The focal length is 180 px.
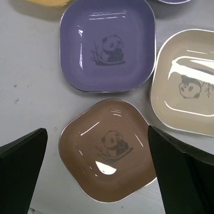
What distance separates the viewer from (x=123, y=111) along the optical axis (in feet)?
0.926

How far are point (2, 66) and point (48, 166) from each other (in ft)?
0.656

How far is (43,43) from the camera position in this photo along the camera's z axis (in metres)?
0.306

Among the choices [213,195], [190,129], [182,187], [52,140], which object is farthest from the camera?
[52,140]

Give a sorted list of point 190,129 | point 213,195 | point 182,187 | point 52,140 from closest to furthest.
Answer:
point 213,195 → point 182,187 → point 190,129 → point 52,140

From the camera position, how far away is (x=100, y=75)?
0.968 ft

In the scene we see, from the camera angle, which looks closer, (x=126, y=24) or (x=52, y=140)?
(x=126, y=24)

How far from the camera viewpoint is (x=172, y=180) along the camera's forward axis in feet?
0.324

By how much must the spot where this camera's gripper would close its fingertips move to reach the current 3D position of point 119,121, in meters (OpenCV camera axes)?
(0.028, 0.003, 0.142)

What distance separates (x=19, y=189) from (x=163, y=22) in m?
0.294

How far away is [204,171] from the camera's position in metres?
0.067

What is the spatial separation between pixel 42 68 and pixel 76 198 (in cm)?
23.8

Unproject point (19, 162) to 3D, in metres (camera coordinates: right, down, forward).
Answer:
(-0.050, 0.032, 0.100)

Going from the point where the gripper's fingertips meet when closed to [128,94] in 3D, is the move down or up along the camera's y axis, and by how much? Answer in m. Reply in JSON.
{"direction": "up", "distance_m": 0.041}

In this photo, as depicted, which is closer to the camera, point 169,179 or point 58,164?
point 169,179

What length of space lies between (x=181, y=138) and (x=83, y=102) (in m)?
0.171

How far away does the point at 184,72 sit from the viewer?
0.920 feet

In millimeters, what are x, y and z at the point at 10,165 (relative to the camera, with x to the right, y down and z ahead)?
(-50, 31, 90)

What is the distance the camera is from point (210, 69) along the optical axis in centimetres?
27.6

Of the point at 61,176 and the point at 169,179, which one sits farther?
the point at 61,176

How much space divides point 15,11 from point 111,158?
30.9 cm

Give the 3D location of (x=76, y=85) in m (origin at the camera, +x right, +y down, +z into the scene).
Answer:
(-0.047, -0.033, 0.271)

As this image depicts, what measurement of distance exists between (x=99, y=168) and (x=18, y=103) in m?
0.186

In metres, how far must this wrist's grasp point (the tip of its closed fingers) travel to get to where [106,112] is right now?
0.143

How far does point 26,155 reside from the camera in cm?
10.8

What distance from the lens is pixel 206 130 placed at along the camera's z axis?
27.2 cm

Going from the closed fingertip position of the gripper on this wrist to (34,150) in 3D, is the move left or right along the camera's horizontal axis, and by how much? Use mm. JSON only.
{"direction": "left", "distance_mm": 42}
